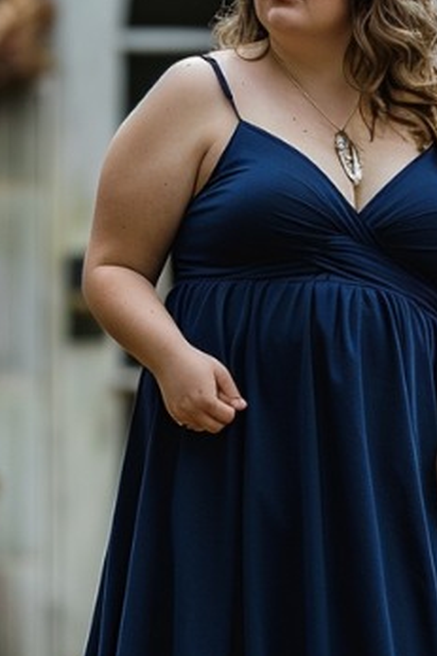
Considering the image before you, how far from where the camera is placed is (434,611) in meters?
5.21

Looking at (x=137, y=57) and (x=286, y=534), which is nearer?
(x=286, y=534)

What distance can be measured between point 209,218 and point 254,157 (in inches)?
4.0

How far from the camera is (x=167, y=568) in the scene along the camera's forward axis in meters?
5.32

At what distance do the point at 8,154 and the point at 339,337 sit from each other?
7464mm

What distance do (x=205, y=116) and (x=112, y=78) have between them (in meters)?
7.40

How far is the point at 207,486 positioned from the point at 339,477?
189 mm

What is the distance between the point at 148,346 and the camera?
5287mm

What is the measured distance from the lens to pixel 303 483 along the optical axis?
5.20m

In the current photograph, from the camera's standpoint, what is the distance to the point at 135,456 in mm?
5502

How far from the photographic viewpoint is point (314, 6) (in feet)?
17.7

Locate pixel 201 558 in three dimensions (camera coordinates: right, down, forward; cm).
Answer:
(-2, 31, 523)

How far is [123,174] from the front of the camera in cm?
541

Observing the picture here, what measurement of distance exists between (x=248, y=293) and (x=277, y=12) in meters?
0.39

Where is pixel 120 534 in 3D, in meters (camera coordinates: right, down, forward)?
(-0.14, 0.29, 5.48)

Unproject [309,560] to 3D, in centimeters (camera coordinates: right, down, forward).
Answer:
(12, 30, 514)

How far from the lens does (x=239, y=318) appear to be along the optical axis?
5.33m

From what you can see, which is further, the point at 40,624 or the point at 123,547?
the point at 40,624

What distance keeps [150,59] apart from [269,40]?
297 inches

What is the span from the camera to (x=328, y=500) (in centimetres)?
522

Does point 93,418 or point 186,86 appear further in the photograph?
point 93,418
